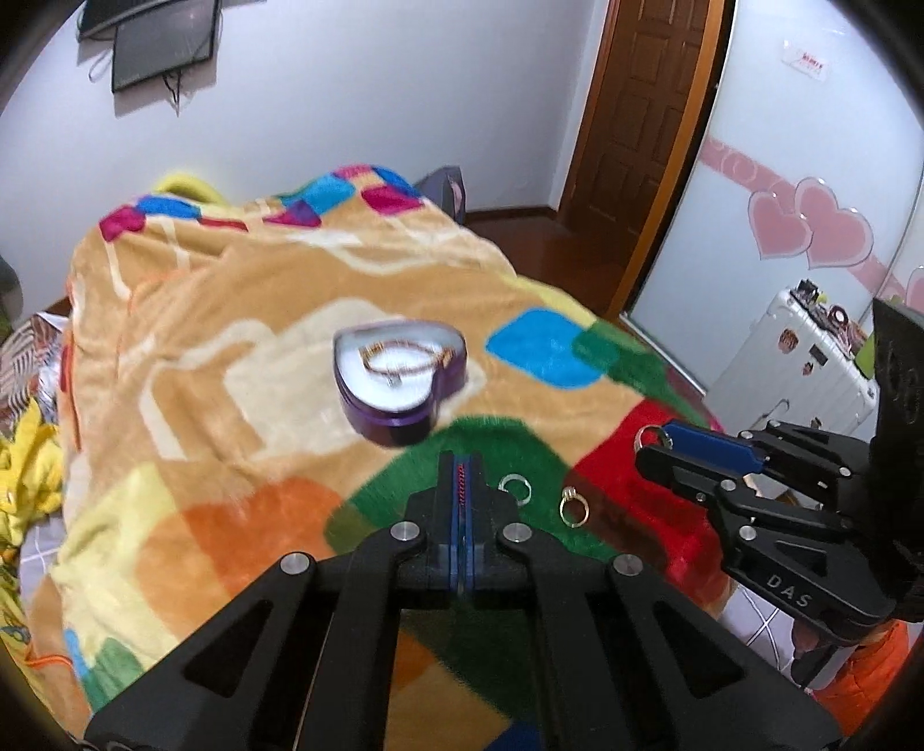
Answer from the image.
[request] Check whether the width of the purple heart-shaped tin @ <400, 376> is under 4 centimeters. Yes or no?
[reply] no
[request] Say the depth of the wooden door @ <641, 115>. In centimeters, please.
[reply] 129.9 centimeters
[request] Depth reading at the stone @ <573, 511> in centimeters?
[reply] 20.3 centimeters
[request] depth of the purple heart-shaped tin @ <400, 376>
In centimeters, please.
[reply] 24.2 centimeters
